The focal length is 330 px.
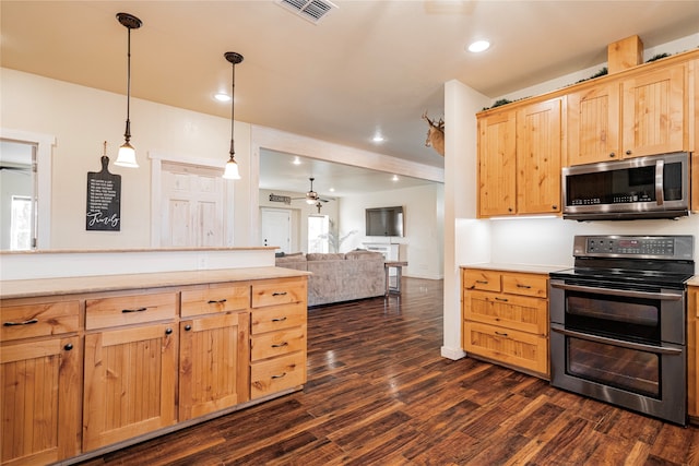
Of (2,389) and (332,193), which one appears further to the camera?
(332,193)

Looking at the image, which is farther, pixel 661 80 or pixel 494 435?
pixel 661 80

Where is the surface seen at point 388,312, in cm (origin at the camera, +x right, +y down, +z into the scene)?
(62, 127, 531)

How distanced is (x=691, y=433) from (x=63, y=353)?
12.0ft

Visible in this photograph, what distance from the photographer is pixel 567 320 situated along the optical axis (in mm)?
2637

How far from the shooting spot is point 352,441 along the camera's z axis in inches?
78.8

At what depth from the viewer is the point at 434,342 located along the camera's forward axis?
3834 mm

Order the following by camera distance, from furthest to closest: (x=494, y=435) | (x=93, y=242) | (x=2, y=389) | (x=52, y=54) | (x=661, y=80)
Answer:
(x=93, y=242), (x=52, y=54), (x=661, y=80), (x=494, y=435), (x=2, y=389)

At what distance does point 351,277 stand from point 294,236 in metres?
5.35

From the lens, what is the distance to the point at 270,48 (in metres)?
2.82

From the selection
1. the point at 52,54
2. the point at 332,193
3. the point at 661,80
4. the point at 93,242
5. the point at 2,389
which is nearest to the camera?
the point at 2,389

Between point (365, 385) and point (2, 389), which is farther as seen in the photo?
point (365, 385)

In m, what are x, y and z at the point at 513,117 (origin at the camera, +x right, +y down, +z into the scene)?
(1.59, -1.12, 3.22)

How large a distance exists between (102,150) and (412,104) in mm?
3561

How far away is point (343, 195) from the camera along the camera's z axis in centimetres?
1176

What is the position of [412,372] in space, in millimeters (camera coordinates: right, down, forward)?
(562, 1252, 2990)

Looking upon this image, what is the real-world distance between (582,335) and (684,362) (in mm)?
550

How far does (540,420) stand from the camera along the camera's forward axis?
2227 mm

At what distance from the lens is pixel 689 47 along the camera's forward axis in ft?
8.46

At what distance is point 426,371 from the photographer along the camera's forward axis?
302 centimetres

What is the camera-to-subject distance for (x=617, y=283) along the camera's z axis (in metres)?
2.40

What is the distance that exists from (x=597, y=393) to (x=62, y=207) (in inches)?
203

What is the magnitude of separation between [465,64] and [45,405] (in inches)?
150
